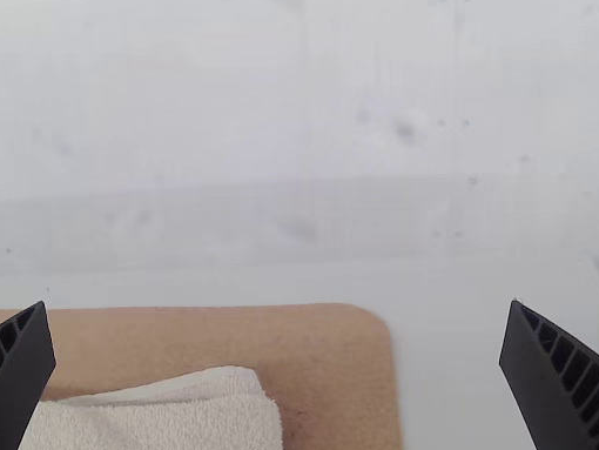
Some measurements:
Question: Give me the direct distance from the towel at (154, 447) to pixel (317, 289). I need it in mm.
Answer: 189 millimeters.

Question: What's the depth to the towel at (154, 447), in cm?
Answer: 32.1 centimeters.

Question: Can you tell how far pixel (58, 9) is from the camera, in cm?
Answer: 64.0 centimeters.

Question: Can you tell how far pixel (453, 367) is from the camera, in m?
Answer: 0.392 meters.

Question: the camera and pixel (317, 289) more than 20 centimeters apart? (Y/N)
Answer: Y.

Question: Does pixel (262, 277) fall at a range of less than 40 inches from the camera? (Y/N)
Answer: Y.

